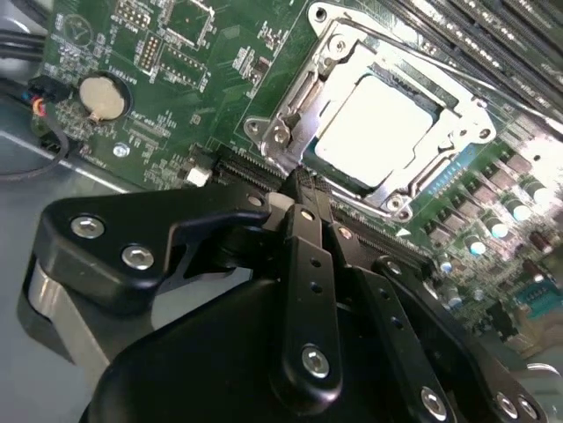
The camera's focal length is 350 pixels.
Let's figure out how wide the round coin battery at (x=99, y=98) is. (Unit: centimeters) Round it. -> about 2 centimeters
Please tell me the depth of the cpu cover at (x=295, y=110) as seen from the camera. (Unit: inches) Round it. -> about 6 inches
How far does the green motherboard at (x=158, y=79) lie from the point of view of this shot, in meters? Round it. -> about 0.16 meters
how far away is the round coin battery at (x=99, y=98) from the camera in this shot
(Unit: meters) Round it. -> about 0.16 meters
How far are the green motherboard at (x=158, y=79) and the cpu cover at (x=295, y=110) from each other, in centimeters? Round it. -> about 6 centimeters
